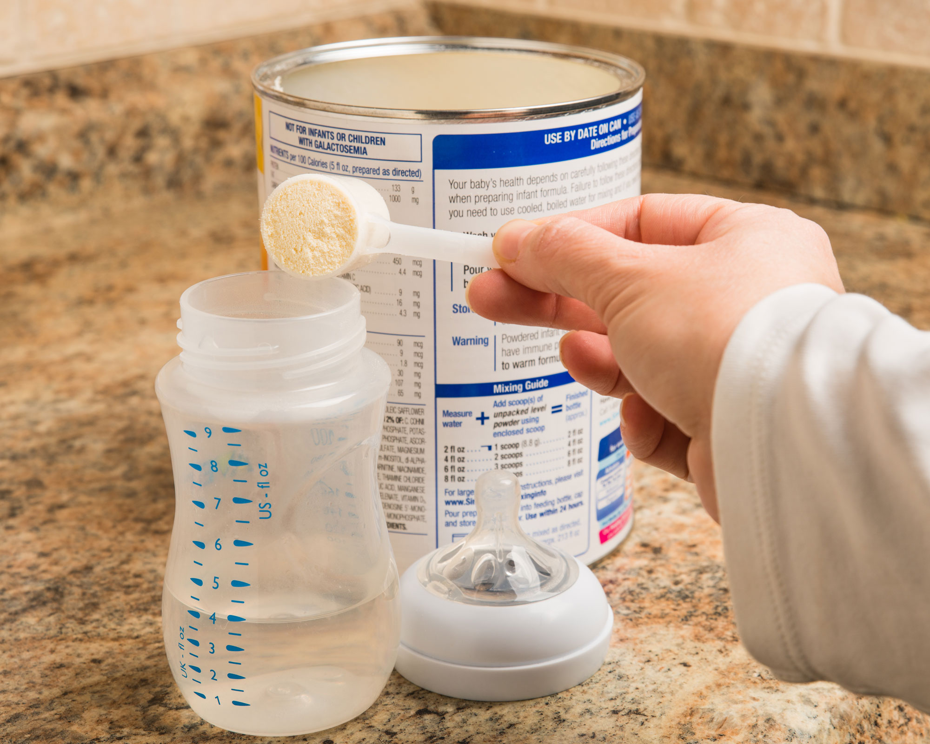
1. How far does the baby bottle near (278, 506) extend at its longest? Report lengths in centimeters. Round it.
~14 cm.
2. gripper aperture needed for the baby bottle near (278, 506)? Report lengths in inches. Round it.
~2 in.
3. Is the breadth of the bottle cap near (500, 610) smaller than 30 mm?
No.
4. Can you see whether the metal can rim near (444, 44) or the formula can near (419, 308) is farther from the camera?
The metal can rim.
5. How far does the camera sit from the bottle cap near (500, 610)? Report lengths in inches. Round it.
~18 in.
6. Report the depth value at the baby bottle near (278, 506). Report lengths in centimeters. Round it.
~44 cm.
